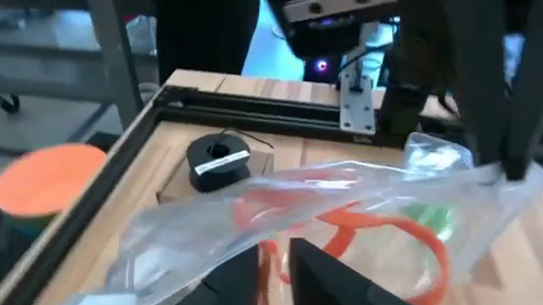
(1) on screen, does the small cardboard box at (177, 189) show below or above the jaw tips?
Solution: In the image, the small cardboard box at (177, 189) is above the jaw tips.
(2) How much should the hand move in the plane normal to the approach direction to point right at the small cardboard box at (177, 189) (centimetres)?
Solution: To line the gripper up with the small cardboard box at (177, 189) in its own frame, it should move 8.3 cm to the left and 7.0 cm down.
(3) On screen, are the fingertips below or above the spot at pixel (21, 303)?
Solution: In the image, the fingertips are above the spot at pixel (21, 303).
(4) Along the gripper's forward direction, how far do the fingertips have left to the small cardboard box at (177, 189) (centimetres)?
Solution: Still 26.4 cm.
